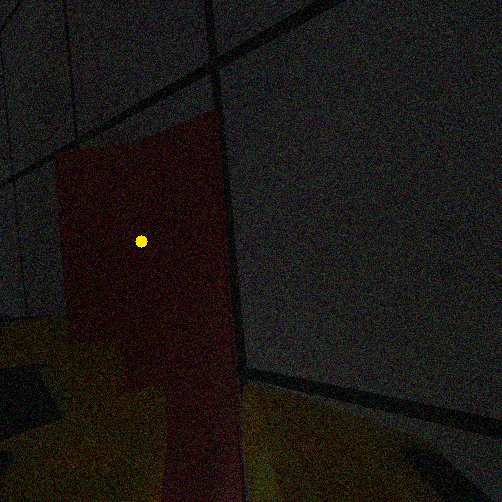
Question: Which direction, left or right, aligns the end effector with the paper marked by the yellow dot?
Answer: left

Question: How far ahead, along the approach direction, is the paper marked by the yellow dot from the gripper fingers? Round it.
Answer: approximately 9 centimetres

